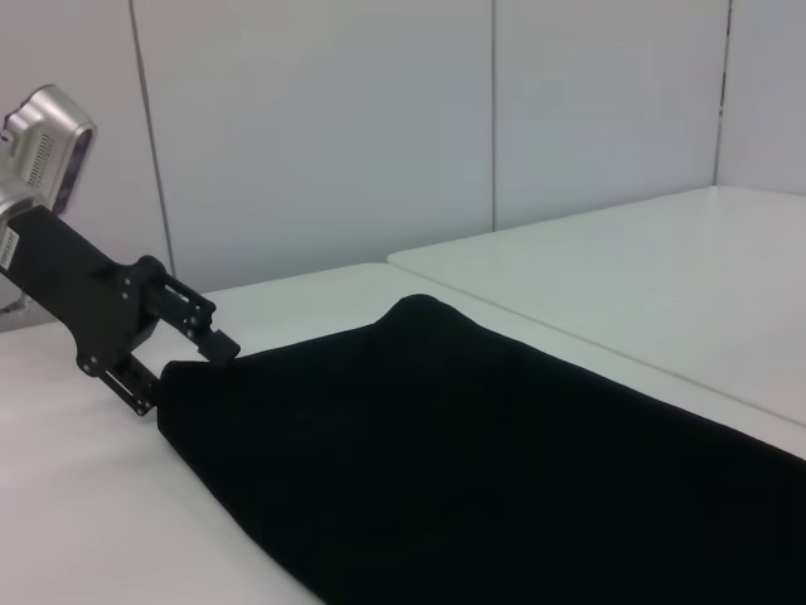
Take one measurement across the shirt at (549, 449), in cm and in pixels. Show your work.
True span: about 34.6 cm
Edge pixels: (175, 449), (778, 449)
Span in pixels = 778 - 175 = 603 px
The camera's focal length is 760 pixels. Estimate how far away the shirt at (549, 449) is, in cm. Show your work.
Depth = focal length * true span / span in pixels = 760 * 34.6 / 603 = 43.6 cm
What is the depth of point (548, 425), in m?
0.470
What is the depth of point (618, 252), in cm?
84.5
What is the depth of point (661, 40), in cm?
102.1
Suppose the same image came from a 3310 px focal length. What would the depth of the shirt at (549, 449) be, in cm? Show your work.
Depth = focal length * true span / span in pixels = 3310 * 34.6 / 603 = 189.9 cm
